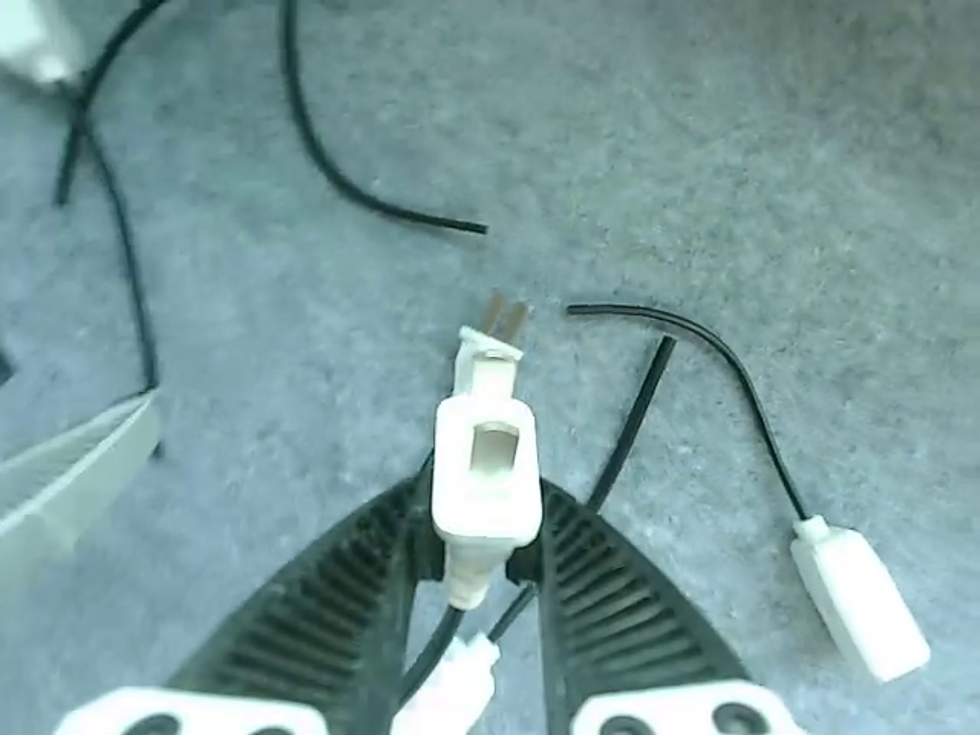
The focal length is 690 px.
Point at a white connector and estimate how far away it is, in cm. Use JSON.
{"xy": [876, 634], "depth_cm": 23.0}
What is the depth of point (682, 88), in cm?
25.7
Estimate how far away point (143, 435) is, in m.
0.17
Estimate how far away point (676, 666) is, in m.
0.08
